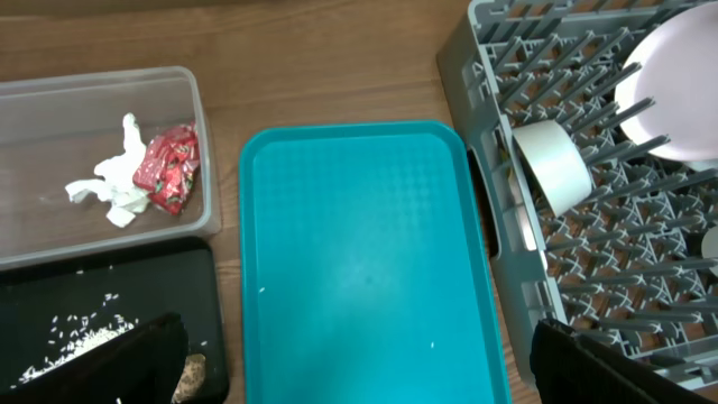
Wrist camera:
Moving straight along its axis, the tool tip reaches the level of the black tray @ [160, 278] after 27.5 cm.
Moving straight along its axis, the tool tip reaches the level of the red wrapper after 30.3 cm.
Moving straight along its axis, the tool tip reaches the level of the teal tray @ [373, 326] after 26.2 cm.
The left-right offset of the red wrapper with respect to the end effector is 21.8 cm to the left.
Laterally, the black tray @ [160, 278] lies away from the gripper tips by 23.6 cm to the left.
